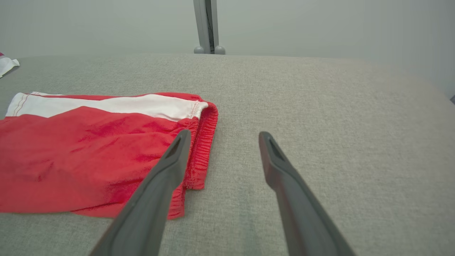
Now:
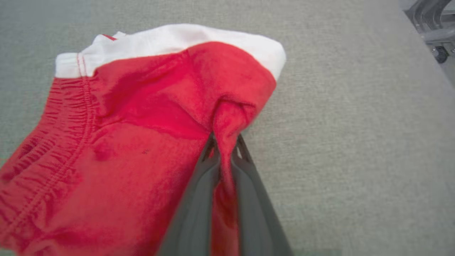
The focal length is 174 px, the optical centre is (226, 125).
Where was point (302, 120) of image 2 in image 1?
[384, 154]
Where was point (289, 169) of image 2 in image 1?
[380, 184]
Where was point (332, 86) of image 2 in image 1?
[402, 136]
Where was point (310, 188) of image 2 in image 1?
[398, 199]
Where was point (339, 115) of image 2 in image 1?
[410, 155]
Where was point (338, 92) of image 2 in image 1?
[406, 140]
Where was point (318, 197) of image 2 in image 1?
[405, 207]
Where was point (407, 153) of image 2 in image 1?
out of view
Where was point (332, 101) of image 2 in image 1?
[403, 146]
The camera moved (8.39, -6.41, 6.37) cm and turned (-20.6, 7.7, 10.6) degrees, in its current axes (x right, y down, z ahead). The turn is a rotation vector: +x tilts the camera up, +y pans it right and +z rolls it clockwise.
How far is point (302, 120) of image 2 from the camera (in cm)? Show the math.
Same point in image 1: (384, 154)
Lens distortion: too large to triangulate
Depth ≈ 13.6 cm
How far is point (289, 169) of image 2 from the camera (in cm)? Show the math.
Same point in image 1: (380, 184)
Lens distortion: too large to triangulate
Depth ≈ 12.4 cm
